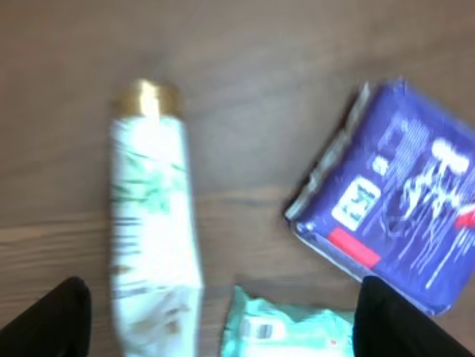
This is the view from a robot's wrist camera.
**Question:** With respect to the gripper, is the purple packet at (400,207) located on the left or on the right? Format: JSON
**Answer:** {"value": "right"}

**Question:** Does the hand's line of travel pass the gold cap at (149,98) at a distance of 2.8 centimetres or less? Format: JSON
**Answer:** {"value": false}

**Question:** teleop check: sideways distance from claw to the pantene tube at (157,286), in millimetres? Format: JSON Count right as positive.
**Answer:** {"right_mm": -39}

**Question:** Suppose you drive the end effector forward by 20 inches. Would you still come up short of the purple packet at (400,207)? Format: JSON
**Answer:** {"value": false}

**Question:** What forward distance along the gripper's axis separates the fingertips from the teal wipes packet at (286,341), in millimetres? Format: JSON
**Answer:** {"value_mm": 158}

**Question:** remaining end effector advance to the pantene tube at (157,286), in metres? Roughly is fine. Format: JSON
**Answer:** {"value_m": 0.16}

